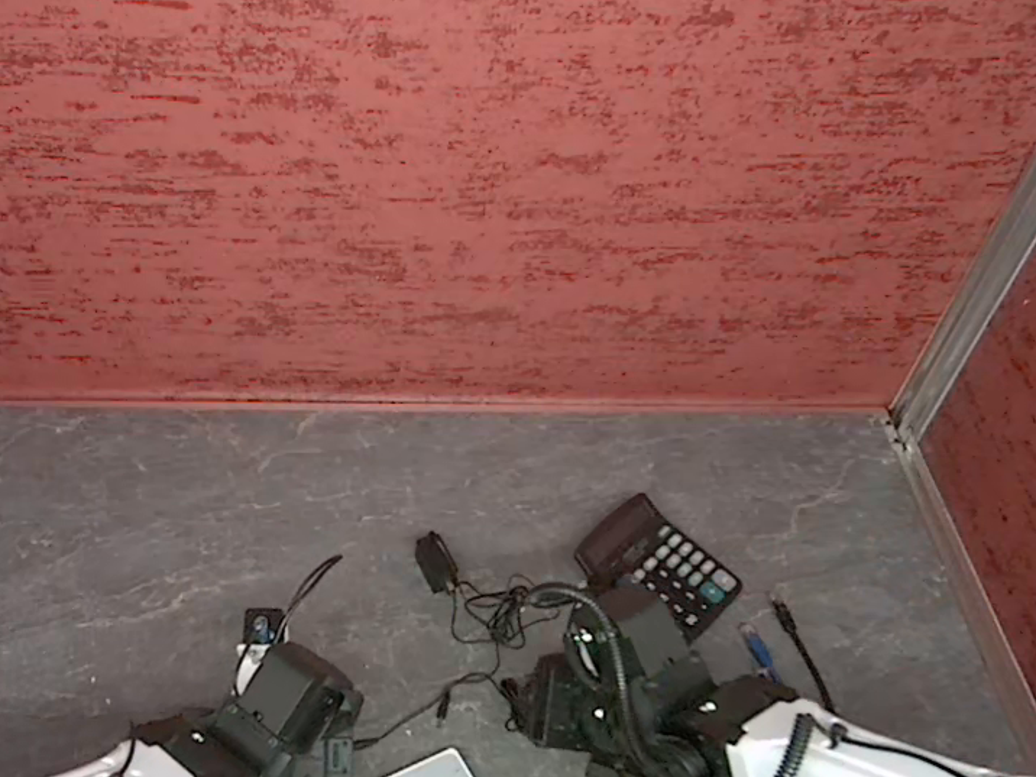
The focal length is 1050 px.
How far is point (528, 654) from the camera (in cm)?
102.8
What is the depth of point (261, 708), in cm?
69.9
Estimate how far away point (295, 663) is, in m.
0.702
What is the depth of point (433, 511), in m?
1.152
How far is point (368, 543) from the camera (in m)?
1.118
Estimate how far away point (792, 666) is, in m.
1.023
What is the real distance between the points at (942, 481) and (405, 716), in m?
0.732
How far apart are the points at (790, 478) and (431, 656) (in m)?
0.485
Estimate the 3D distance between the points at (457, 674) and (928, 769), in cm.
51.3
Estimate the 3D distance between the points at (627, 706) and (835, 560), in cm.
52.9
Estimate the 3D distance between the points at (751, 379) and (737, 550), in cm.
24.6
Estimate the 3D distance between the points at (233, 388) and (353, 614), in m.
0.354
